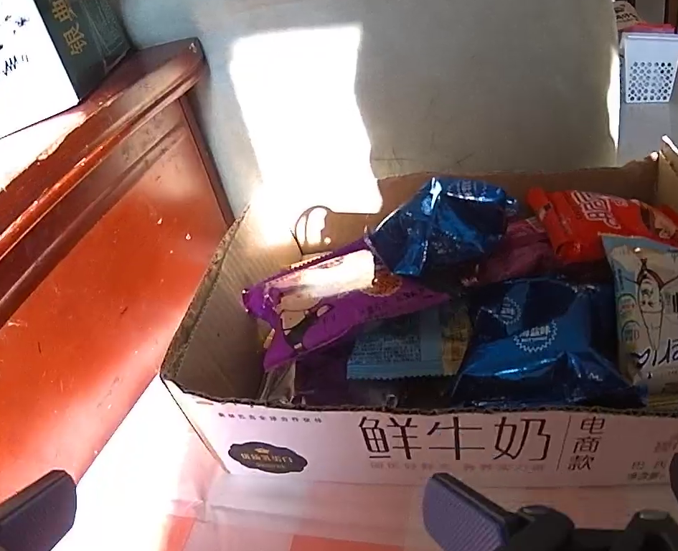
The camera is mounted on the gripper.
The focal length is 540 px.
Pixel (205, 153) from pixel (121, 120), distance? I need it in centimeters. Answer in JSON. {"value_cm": 12.4}
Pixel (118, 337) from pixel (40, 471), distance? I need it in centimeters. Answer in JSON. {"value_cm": 10.2}
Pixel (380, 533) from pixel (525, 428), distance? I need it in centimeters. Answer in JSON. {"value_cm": 8.8}
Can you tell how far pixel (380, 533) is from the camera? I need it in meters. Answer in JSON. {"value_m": 0.234}
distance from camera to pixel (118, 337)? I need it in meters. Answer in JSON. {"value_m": 0.325}
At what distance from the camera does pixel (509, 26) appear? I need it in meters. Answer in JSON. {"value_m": 0.295}
